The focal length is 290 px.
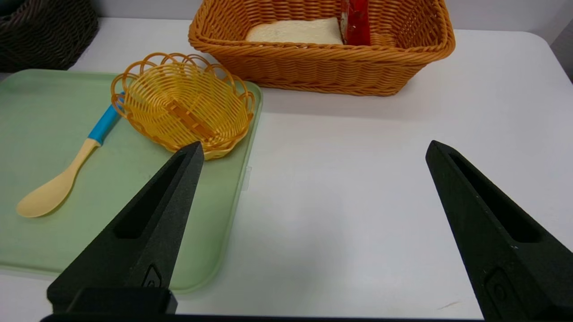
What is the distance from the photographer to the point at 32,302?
0.25 metres

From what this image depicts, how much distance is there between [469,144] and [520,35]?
26.3 cm

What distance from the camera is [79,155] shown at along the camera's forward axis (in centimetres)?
33.3

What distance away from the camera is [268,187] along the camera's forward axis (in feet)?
1.02

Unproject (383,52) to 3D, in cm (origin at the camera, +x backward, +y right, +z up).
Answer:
(-29.3, 9.5, 11.4)

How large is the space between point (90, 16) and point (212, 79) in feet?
0.95

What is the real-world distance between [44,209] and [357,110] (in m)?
0.36

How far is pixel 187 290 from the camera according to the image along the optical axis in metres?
0.25

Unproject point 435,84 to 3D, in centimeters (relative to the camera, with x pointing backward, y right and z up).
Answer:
(-39.4, 19.9, 11.0)

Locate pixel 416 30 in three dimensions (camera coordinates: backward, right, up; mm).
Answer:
(-375, 165, 174)

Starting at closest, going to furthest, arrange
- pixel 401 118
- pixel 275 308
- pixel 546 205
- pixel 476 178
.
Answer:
pixel 476 178 < pixel 275 308 < pixel 546 205 < pixel 401 118

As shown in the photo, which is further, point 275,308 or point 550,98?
point 550,98

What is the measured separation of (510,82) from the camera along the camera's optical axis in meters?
0.39

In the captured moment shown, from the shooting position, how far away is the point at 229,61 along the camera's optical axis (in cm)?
34.2

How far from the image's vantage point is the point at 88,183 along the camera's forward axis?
319mm

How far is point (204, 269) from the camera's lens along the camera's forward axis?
26.1 cm

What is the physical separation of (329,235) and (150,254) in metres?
0.22

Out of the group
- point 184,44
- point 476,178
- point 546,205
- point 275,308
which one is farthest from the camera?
point 184,44

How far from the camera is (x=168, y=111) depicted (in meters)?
0.36

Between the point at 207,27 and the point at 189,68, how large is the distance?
52 millimetres

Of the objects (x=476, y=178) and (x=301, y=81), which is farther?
(x=301, y=81)

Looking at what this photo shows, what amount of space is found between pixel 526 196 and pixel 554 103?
16.3 centimetres

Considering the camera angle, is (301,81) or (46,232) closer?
(46,232)
